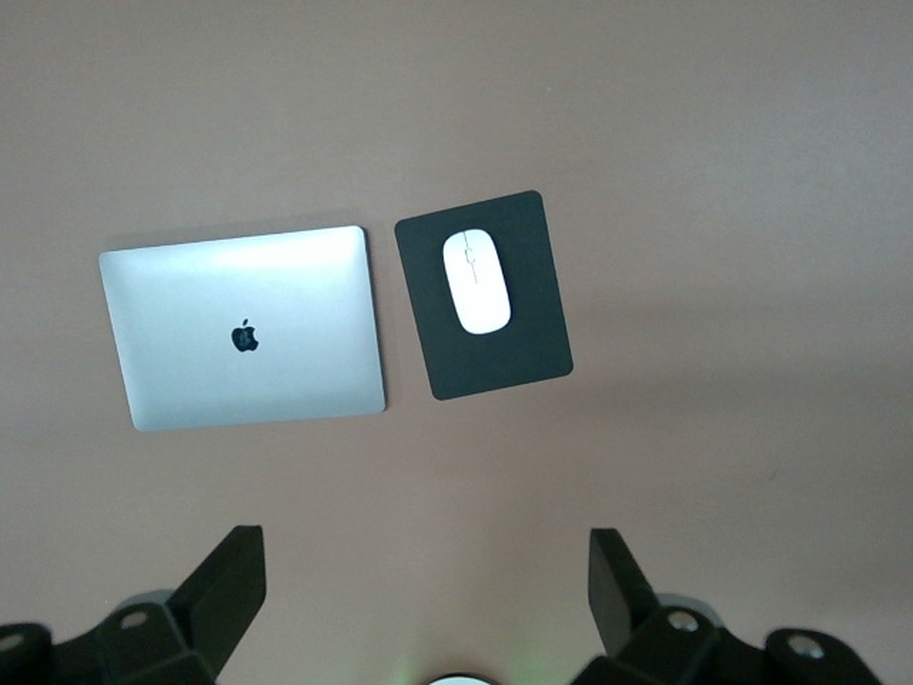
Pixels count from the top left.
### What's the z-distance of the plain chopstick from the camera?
no plain chopstick in view

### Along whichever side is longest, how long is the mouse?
11.4 cm

